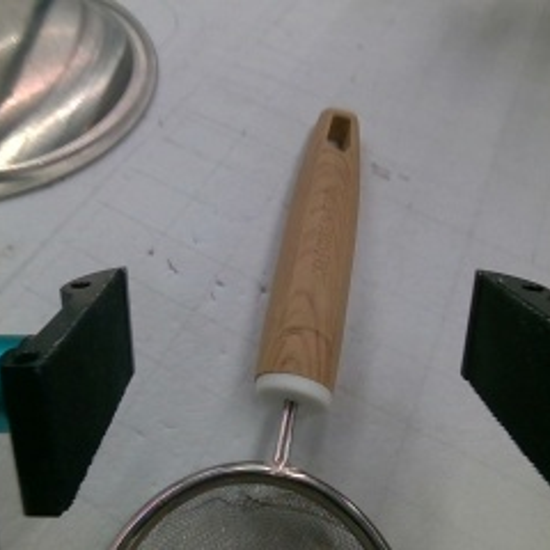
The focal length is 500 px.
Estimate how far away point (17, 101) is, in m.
0.19
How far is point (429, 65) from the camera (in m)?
0.24
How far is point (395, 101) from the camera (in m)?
0.22
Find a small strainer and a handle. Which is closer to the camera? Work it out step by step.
Small strainer: pixel (248, 505), depth ~ 9.8 cm
Handle: pixel (312, 278), depth ~ 14.4 cm
Compare the depths: 9.8 < 14.4
Closer: small strainer
